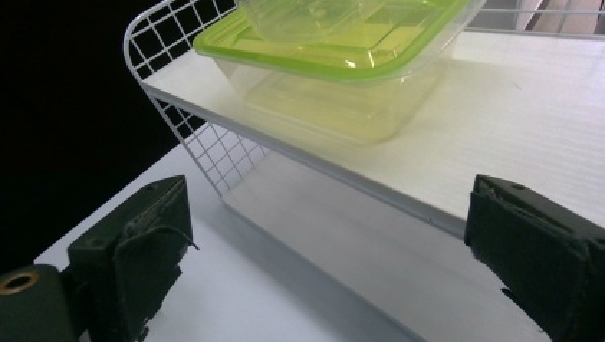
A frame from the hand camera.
Judging by depth only, is the surface at (243, 322) nearer to the viewer than the surface at (355, 104)? (Y/N) Answer: N
How far does the lime-green lid @ (342, 63) lie from the point of view of this shot in centimeters? Answer: 13.4 cm
depth from camera for the surface at (299, 293)
Answer in centimeters. Answer: 33.3 cm
